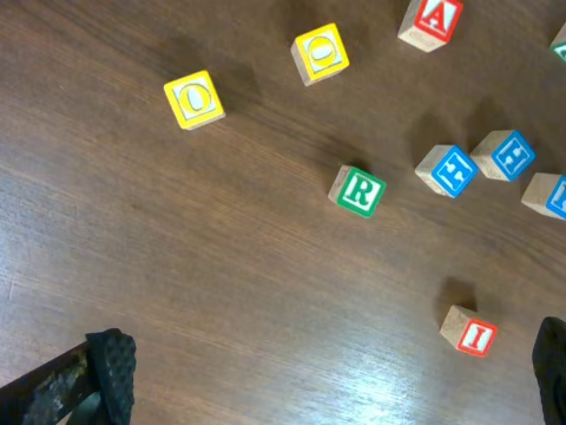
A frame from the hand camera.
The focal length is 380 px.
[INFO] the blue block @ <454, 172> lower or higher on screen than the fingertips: higher
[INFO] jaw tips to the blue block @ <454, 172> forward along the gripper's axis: 8 in
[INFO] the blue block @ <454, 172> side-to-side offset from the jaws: 4 in to the right
